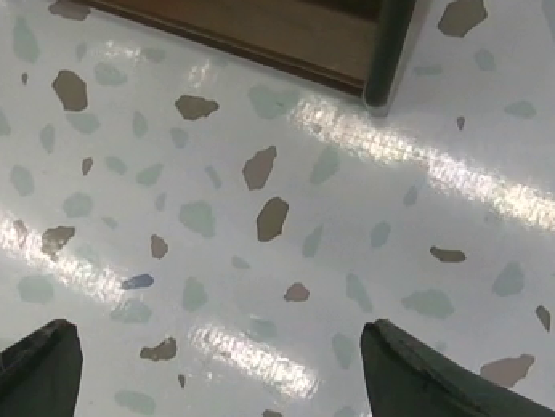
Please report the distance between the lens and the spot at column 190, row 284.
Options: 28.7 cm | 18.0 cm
28.7 cm

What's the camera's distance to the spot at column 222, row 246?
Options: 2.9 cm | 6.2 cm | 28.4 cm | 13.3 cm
28.4 cm

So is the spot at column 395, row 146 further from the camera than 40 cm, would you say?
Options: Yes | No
No

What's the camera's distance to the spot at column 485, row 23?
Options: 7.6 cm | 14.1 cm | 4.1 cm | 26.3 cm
26.3 cm

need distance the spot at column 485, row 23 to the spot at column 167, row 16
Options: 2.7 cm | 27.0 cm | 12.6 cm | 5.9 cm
12.6 cm

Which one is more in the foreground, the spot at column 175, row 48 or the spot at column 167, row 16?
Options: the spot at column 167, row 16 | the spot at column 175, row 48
the spot at column 167, row 16

